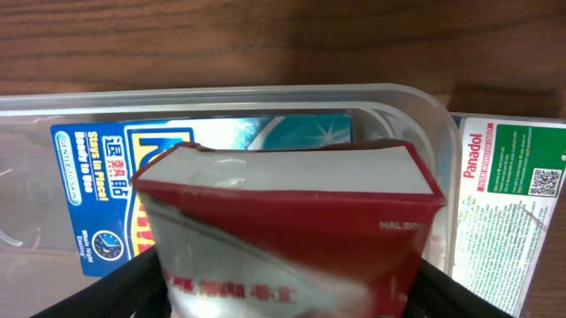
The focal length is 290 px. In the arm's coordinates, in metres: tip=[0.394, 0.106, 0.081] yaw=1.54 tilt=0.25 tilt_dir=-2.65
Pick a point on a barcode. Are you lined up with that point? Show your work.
Barcode: at (545, 182)
Spot straight below the gripper: (279, 263)
Offset right in the image ≈ 0.122 m
Offset up in the image ≈ 0.013 m
Image right, in the arm's axes = (cos(yaw), sin(yaw)) = (cos(1.54), sin(1.54)) = (0.031, 1.000)
Image up, in the arm's axes = (-sin(yaw), cos(yaw)) = (-1.000, 0.031)
Move = offset right × image right + offset up × image up = 0.122 × (0.031, 1.000) + 0.013 × (-1.000, 0.031) = (-0.009, 0.122) m
Target = tip + move = (0.394, 0.106) + (-0.009, 0.122) = (0.385, 0.228) m
Distance to move = √((-0.009)² + 0.122²) = 0.122 m
Lined up (within 0.02 m)? 0.122 ≥ 0.02, so no
